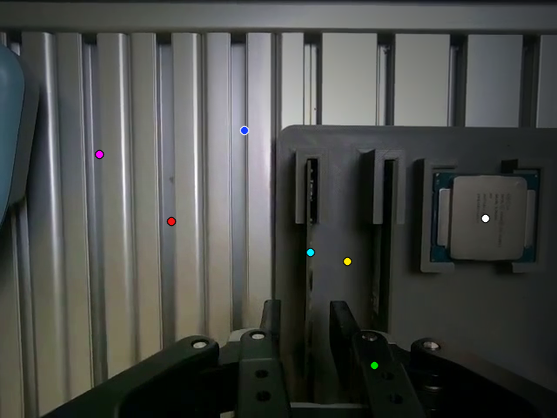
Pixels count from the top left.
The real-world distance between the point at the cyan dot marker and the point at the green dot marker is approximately 3.4 in.
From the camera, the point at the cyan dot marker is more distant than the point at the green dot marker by 3.3 in.
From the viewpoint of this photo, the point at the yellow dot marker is 7.3 in away.
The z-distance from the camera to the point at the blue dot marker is 7.5 in.
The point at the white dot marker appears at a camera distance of 6.7 in.
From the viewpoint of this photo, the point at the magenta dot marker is 7.5 in away.
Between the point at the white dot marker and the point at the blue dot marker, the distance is 5.2 in.
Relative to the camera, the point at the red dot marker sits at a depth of 7.7 in.
